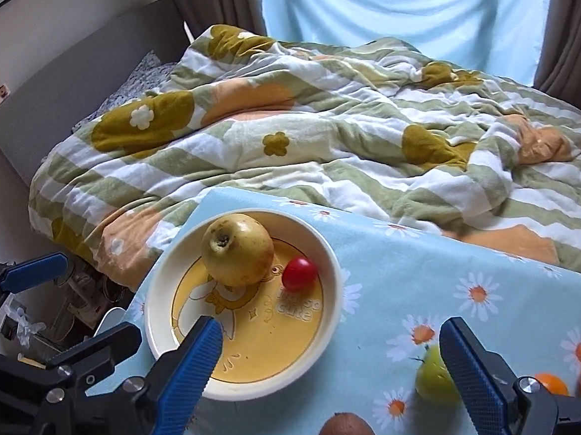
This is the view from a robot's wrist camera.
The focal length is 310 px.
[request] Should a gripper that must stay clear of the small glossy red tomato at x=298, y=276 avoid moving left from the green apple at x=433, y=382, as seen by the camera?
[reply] yes
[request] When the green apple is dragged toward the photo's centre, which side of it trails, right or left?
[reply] right
